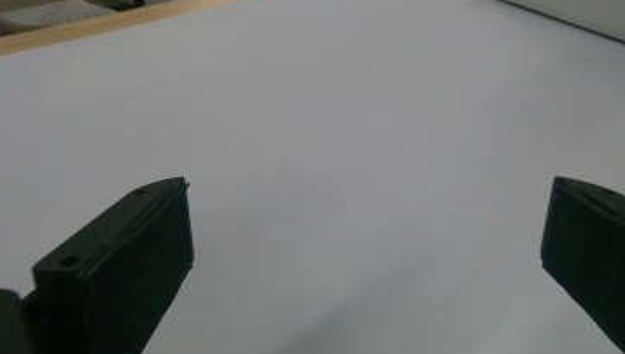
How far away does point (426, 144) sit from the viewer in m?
0.23

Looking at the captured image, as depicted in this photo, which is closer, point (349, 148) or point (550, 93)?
point (349, 148)

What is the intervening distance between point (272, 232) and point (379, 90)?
141 mm

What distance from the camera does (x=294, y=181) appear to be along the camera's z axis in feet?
0.67

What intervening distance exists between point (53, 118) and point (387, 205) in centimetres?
21.7

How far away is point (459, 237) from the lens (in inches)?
7.03

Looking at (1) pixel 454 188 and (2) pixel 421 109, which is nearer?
(1) pixel 454 188

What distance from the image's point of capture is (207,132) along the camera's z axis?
0.24 m

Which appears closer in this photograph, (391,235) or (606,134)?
(391,235)

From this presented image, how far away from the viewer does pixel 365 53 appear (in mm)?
310

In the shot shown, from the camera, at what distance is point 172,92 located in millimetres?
268

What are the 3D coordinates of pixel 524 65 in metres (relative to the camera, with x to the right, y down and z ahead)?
(0.170, -0.090, 0.297)

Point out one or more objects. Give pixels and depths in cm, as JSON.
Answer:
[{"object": "white bin", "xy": [603, 4], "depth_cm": 32.1}]

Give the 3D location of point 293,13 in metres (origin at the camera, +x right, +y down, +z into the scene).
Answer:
(-0.019, -0.160, 0.368)

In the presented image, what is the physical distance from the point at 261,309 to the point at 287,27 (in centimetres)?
27.0

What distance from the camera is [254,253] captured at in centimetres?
17.3

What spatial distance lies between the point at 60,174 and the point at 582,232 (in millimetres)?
235

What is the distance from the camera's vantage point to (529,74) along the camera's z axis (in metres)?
0.29
